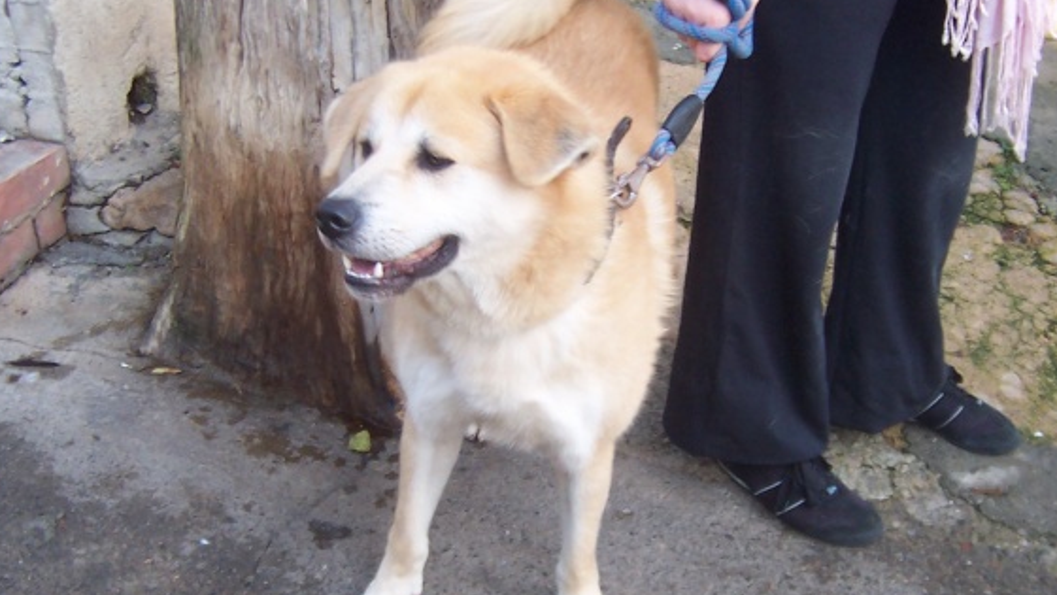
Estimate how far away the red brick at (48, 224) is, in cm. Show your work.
Edge pixels: (63, 193), (39, 248)
Physical span ≈ 14.6 cm
Apparent span = √((63 − 39)² + (248 − 193)²) = 60 px
Focal length ≈ 1270 px
Distance from the camera = focal length × physical span ÷ apparent span = 1270 × 14.6 ÷ 60 = 309.0 cm
